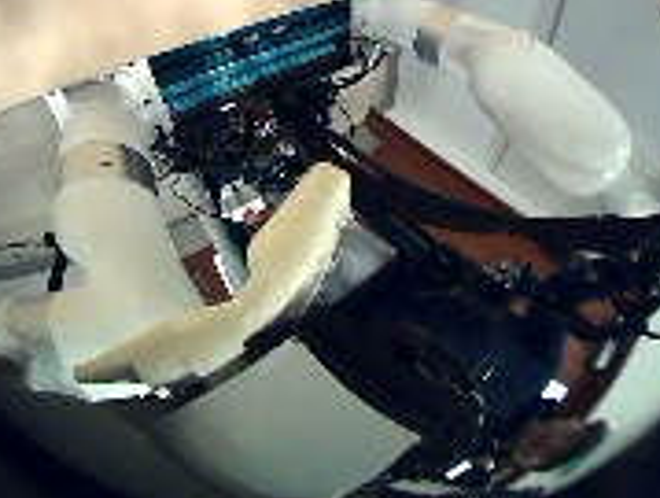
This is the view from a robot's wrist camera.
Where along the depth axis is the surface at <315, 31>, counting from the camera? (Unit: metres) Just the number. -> 0.336
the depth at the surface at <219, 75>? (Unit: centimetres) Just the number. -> 32.3
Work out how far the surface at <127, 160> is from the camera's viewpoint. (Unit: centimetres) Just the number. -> 21.1
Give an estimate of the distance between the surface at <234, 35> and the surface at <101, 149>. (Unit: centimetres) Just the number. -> 23.1
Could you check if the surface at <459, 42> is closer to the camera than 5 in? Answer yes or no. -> no
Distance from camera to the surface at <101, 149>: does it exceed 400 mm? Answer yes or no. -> no
